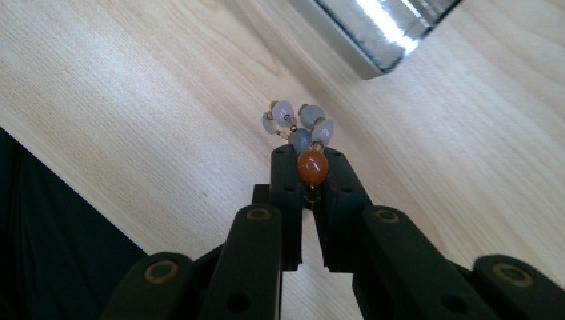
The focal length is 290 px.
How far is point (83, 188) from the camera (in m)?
0.171
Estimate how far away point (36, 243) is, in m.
0.221
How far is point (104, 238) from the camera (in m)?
0.216
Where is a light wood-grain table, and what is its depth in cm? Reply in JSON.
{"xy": [133, 100], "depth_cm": 16.2}
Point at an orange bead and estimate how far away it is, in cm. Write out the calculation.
Position in the image: (313, 167)
Endpoints: (305, 152), (322, 182)
Apparent size = sqrt((322 - 305)**2 + (182 - 152)**2) = 34 px
Actual size ~ 1.1 cm
Distance from the camera = focal length * actual size / apparent size = 290 * 1.1 / 34 = 9.4 cm
